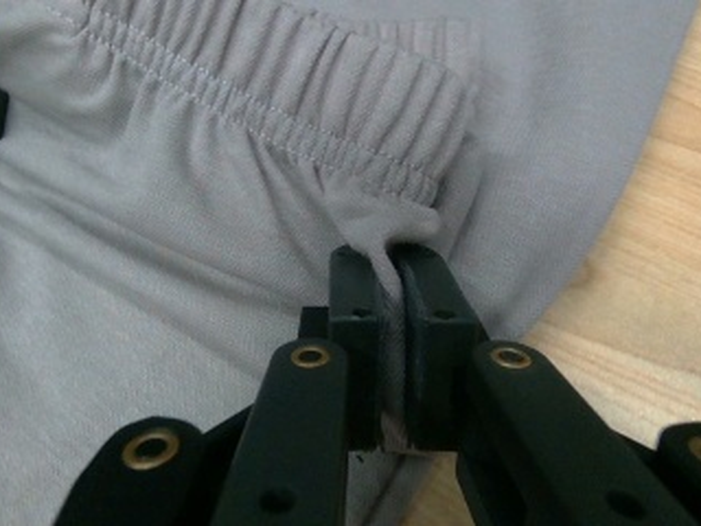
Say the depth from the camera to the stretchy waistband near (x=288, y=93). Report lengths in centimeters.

10.1 cm or so.

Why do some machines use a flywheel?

A flywheel stores rotational energy, which helps keep the machine's speed steady.

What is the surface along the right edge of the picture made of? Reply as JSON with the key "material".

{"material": "light wood"}

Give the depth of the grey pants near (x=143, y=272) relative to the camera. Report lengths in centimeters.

Maybe 10.1 cm.

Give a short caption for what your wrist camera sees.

Gripper pinching gathered grey fabric

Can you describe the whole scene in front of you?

A grey garment with a gathered elastic band is spread over a light wooden surface. My black gripper reaches in from the bottom and has a fold of the fabric pinched between its two fingers, just below the band.

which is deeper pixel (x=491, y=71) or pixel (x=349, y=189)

That would be pixel (x=491, y=71).

